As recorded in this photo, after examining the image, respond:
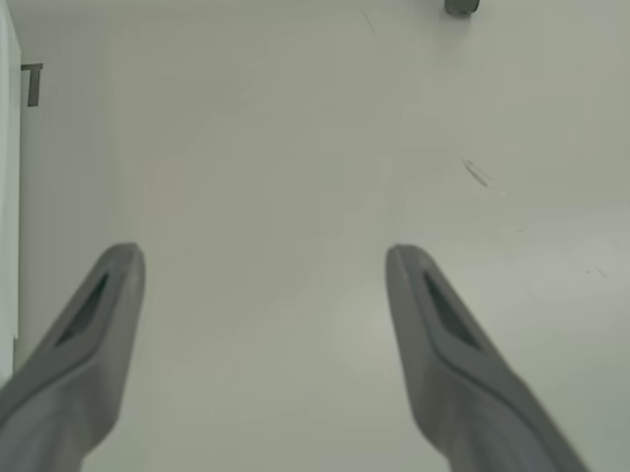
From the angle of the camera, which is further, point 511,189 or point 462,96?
point 462,96

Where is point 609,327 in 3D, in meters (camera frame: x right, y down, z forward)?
(0.233, 0.072, 0.532)

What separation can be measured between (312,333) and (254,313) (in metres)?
0.05

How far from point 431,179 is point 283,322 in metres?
0.22

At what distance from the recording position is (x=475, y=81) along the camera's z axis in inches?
28.55

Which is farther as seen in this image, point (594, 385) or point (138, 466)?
point (594, 385)

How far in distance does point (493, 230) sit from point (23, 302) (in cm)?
40.6

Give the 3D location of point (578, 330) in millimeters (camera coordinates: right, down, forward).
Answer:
(207, 74, 526)

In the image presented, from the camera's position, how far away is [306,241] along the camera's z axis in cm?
54.3

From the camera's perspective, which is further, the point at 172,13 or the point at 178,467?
the point at 172,13

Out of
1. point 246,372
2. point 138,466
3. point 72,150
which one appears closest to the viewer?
point 138,466

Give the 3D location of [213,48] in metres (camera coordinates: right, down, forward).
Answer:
(-0.117, -0.218, 0.704)

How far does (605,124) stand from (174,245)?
483mm

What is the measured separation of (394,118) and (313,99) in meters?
0.09

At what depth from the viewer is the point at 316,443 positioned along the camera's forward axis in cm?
43.3

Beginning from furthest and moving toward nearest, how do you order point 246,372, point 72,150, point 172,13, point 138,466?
1. point 172,13
2. point 72,150
3. point 246,372
4. point 138,466

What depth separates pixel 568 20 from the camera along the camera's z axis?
0.83m

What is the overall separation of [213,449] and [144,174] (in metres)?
0.27

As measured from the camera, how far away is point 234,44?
0.71 meters

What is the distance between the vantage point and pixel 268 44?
72.0 cm

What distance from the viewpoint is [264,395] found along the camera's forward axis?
448 mm

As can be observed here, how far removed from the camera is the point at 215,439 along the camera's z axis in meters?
0.42

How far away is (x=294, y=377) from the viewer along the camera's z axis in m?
0.46
